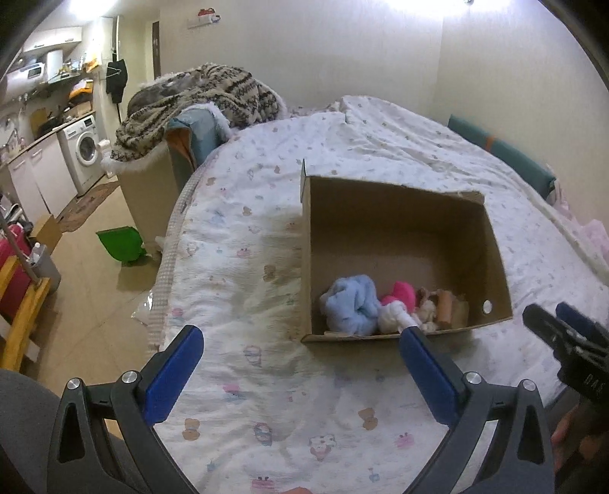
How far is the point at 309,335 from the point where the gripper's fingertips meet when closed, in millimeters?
82

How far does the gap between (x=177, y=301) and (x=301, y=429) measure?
0.776 ft

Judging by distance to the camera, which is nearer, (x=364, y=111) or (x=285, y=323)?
(x=285, y=323)

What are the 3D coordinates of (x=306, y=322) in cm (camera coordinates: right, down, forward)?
(0.5, 5.7, 20.3)

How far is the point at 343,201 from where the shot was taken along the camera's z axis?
1.008ft

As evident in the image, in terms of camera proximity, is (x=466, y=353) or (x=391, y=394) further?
(x=466, y=353)

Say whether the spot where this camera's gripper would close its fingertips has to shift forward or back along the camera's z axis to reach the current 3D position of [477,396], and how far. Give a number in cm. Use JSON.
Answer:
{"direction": "back", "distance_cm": 8.0}

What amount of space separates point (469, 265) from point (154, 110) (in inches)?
38.49

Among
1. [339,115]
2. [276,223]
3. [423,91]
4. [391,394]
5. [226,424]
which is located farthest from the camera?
[423,91]

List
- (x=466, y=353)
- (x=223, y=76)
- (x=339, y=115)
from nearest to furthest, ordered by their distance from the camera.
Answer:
(x=466, y=353)
(x=223, y=76)
(x=339, y=115)

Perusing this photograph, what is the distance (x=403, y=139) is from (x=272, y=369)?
3.986 ft

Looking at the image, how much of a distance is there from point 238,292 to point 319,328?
0.13 m

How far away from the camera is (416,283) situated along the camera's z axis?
330 millimetres

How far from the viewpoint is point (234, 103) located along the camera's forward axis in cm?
61.0

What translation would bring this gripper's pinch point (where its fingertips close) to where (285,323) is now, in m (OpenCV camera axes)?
(-0.020, 0.049, 0.165)

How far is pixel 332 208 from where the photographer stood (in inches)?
12.71

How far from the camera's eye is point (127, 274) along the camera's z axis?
94.4 centimetres

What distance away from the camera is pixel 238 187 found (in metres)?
0.47

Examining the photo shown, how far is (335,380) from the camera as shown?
0.24m

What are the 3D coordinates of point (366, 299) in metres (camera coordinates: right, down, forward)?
(0.080, 0.050, 0.276)

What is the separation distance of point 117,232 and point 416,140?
61.00 inches

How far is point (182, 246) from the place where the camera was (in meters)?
0.35

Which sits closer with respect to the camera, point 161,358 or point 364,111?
point 161,358

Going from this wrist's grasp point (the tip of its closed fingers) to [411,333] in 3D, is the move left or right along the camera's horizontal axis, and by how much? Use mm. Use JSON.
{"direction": "right", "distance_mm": 52}

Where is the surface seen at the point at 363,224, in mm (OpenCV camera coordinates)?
(97, -54, 357)

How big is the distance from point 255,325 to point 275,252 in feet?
0.43

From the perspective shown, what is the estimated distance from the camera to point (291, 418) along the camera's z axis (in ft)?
0.68
